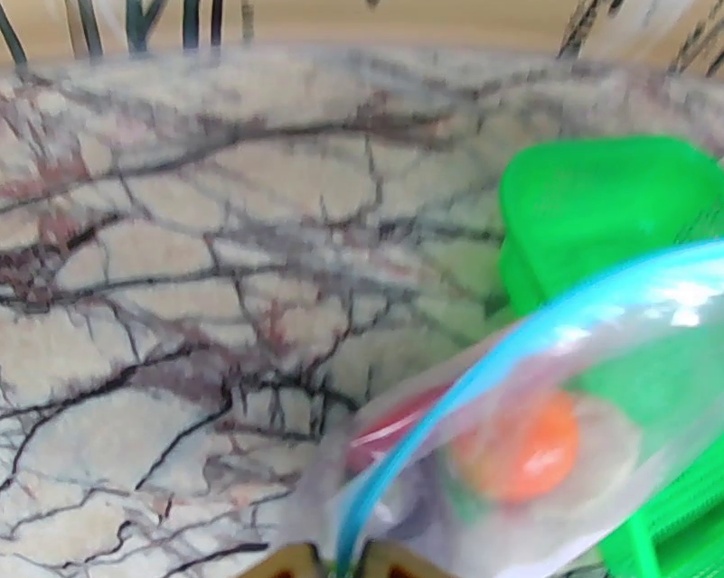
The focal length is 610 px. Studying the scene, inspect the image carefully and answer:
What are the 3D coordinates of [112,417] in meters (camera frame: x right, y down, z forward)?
(-0.166, 0.087, 0.373)

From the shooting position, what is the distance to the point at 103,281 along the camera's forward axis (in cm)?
41.2

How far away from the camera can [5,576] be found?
0.306 metres

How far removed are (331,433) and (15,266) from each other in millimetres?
264

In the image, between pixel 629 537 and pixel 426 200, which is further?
pixel 426 200

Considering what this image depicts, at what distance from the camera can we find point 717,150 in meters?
0.643

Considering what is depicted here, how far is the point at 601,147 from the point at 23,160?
47.5 cm

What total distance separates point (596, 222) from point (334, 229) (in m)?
0.240

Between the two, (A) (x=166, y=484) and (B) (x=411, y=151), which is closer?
(A) (x=166, y=484)

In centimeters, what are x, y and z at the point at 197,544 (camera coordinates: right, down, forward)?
(-10.3, 16.3, 35.0)

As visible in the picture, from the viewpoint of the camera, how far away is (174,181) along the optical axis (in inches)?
18.12

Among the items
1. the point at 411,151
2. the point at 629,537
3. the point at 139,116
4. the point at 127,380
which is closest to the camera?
the point at 629,537

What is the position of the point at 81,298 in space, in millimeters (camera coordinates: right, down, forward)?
(-201, 8, 402)

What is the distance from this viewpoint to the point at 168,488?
36.2 cm

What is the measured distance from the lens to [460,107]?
0.563 m

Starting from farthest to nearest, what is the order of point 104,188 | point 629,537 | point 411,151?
point 411,151
point 104,188
point 629,537

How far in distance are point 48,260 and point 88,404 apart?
11.6 centimetres

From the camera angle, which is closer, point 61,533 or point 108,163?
point 61,533

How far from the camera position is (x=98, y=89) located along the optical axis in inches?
19.09

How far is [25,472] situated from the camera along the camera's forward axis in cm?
34.1

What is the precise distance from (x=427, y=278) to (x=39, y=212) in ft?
1.022

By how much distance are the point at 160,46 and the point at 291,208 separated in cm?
23.8

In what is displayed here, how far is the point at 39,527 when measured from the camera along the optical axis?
0.328 metres
